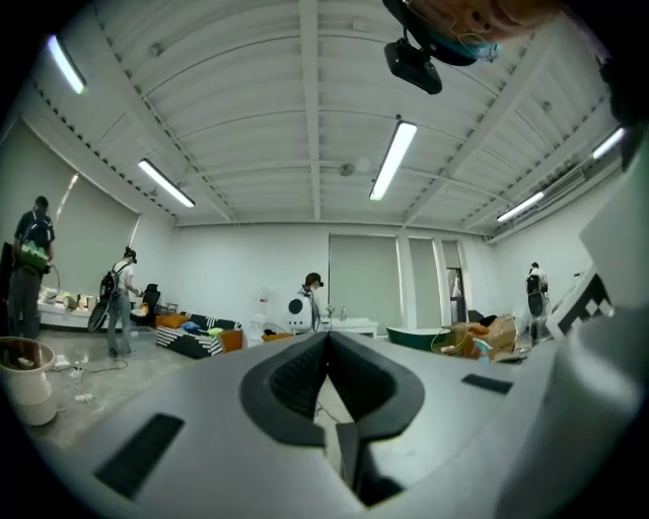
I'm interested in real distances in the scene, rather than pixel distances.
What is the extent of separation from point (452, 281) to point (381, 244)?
79.98 inches

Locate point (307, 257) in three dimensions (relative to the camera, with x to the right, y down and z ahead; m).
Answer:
(-0.338, -0.025, 2.889)

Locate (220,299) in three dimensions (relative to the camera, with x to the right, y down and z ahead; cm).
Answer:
(-203.7, 78.4, 257.9)

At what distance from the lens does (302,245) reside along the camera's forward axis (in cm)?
294.9

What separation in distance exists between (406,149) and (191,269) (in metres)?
4.180

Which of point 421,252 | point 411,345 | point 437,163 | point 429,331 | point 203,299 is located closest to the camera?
point 437,163

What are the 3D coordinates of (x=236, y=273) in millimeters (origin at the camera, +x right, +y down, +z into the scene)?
(-1731, 272, 2733)

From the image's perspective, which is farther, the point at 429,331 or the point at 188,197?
the point at 429,331

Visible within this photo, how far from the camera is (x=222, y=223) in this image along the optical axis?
2.995 metres

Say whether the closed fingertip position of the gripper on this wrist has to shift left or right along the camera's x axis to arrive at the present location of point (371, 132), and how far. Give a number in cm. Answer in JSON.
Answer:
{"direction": "right", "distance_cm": 48.5}

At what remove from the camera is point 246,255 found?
283.5 centimetres

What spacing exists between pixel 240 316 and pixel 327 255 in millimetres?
1995

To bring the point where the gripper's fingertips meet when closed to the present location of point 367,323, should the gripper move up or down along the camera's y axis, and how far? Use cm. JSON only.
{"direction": "down", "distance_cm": 95.2}

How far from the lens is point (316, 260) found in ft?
9.461

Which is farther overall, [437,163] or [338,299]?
[338,299]

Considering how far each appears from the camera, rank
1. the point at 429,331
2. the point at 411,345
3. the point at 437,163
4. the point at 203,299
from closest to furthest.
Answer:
the point at 437,163
the point at 411,345
the point at 429,331
the point at 203,299

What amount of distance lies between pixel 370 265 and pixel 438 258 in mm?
1612

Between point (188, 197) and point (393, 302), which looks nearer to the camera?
point (188, 197)

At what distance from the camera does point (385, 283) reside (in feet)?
9.453

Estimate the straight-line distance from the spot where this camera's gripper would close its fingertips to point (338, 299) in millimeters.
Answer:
2769

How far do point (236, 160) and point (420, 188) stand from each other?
8.987 feet

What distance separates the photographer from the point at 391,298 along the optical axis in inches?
110.43

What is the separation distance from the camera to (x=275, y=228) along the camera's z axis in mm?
3014

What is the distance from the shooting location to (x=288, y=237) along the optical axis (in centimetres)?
297.8

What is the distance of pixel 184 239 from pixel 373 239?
438.2cm

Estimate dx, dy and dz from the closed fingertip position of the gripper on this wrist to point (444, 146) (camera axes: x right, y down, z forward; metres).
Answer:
(1.428, -1.418, 1.198)

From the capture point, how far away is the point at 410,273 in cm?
284.1
